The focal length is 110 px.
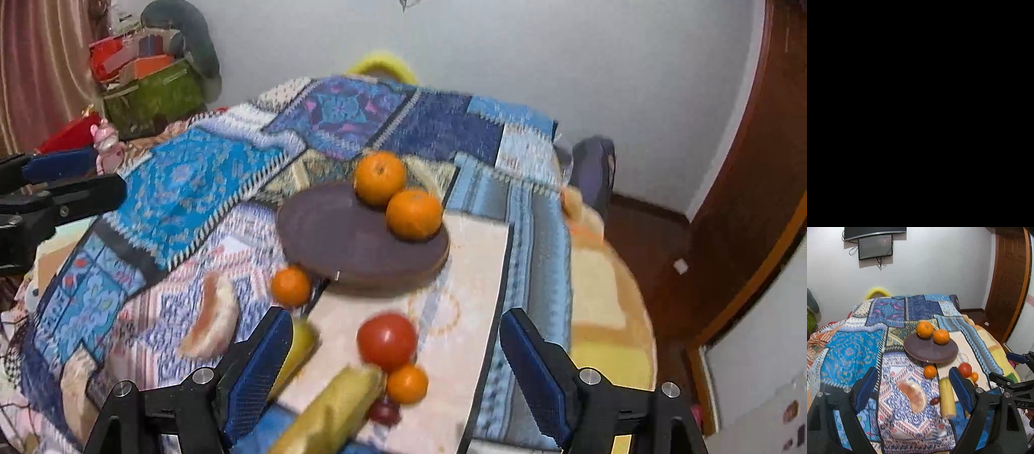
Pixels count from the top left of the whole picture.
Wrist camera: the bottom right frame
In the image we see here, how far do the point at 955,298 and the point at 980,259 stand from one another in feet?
3.291

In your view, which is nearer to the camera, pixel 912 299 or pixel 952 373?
pixel 952 373

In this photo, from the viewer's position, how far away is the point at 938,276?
132.6 cm

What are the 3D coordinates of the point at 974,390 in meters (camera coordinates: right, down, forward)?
(0.045, 0.041, 0.074)

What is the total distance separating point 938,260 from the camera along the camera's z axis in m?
1.155

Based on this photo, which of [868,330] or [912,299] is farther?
[912,299]

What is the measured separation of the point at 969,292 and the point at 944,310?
1500 millimetres

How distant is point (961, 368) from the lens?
0.286 metres

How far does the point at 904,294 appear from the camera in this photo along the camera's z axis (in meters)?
1.340

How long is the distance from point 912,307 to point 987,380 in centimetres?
53.3

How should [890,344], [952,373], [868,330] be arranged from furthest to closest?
[868,330], [890,344], [952,373]

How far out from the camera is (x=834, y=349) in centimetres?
28.8

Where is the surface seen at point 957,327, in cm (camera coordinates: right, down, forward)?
(18.0, -6.2, 49.9)

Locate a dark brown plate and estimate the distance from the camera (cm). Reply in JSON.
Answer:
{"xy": [927, 349], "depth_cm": 38.0}

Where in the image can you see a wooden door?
(1007, 285)

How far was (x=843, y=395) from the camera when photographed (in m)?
0.059

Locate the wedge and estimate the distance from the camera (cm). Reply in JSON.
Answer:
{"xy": [913, 395], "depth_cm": 23.7}

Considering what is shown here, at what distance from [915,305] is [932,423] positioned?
59.4 centimetres

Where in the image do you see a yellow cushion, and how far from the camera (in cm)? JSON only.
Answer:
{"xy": [877, 291], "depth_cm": 116.0}

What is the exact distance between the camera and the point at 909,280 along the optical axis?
124.1 cm

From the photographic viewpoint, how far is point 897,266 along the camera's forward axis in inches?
41.80
